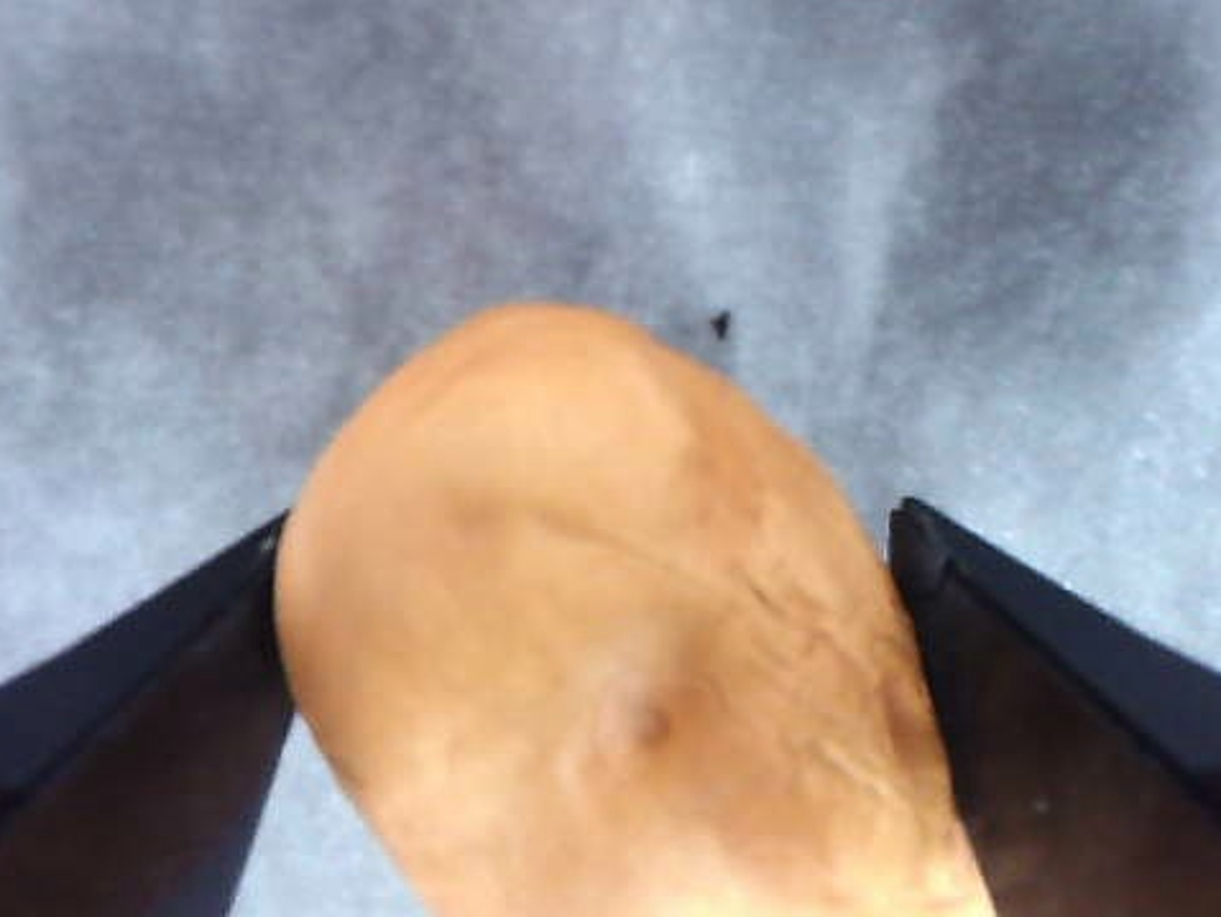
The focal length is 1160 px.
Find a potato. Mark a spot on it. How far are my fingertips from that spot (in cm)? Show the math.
Where the fingertips would meet: at (606, 540), depth ≈ 13.3 cm
Potato: at (596, 629), depth ≈ 9.3 cm
Ahead = object depth - fingertip depth = 9.3 - 13.3 = -4.0 cm
Right of the fingertips ≈ -0.1 cm
Down from the fingertips ≈ -0.1 cm
Straight-line distance = sqrt(ahead^2 + right^2 + down^2) = sqrt((-4.0)^2 + (-0.1)^2 + (-0.1)^2) = 4.0 cm
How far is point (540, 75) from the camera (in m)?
0.14
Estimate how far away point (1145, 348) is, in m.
0.16
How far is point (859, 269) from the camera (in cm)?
15.5
